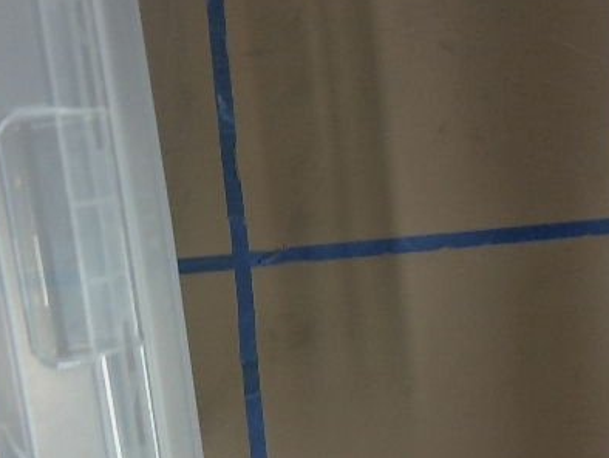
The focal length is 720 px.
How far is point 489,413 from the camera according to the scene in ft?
1.469

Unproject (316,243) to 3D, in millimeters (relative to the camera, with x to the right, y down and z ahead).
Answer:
(7, 9, 425)

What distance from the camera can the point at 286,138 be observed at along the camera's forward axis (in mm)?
417

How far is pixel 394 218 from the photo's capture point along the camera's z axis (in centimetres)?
42.8

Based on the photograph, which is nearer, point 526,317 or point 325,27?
point 325,27

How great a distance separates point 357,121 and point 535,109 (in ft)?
0.341

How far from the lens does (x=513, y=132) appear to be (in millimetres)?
430

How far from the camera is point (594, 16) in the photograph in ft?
1.401

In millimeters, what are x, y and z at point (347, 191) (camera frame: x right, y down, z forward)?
(25, -22, 424)

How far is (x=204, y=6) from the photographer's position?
404 millimetres

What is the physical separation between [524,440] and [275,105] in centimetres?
25.6

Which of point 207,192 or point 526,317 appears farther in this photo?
point 526,317

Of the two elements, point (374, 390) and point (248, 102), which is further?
point (374, 390)

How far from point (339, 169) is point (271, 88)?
2.38 inches

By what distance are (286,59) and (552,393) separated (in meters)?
0.259

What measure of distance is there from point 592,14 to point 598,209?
112 mm

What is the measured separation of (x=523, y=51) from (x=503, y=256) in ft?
0.389

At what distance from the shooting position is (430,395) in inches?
17.43

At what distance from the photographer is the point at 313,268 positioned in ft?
1.400

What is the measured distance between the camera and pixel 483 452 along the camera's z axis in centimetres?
45.0

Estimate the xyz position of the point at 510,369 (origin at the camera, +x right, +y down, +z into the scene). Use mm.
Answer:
(126, 86, 446)
